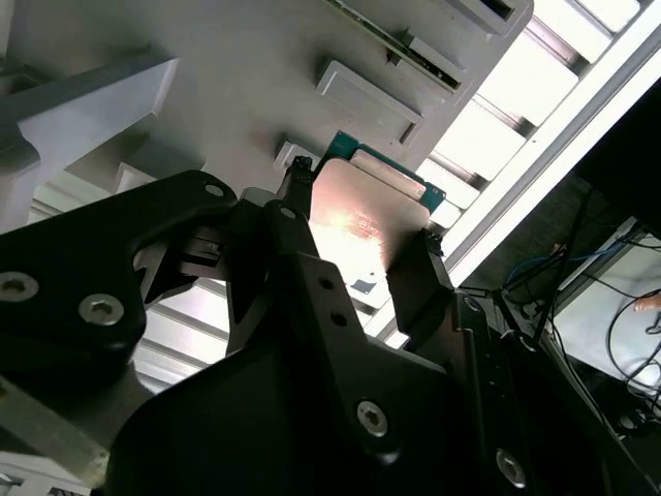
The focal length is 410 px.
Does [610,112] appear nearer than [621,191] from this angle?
Yes

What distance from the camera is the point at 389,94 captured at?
0.700 feet

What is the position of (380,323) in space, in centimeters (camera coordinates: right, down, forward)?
(3.9, 5.9, 31.2)

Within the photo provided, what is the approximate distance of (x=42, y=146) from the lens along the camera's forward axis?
0.402ft

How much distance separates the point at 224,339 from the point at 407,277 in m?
0.220

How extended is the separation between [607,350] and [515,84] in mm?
1432

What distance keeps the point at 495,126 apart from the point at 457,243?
0.079 m

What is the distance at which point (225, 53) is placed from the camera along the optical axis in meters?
0.207

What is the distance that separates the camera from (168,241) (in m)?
0.094

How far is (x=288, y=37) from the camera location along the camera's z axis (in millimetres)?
203

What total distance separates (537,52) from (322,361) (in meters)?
0.219

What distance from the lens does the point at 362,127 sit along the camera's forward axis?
8.87 inches

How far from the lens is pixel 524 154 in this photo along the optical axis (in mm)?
243

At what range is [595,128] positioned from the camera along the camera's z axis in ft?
0.769

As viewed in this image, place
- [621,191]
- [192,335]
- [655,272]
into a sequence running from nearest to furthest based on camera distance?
[192,335] → [621,191] → [655,272]

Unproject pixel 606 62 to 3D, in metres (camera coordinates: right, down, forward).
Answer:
(0.149, -0.098, 0.216)

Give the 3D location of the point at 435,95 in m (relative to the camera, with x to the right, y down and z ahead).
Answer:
(0.056, -0.080, 0.216)

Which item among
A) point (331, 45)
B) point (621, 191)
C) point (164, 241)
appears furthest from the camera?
point (621, 191)

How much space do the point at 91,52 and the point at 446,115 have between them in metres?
0.188

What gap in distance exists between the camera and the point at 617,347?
131.5 centimetres

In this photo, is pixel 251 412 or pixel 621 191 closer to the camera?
pixel 251 412

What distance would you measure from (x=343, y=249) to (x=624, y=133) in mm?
1188
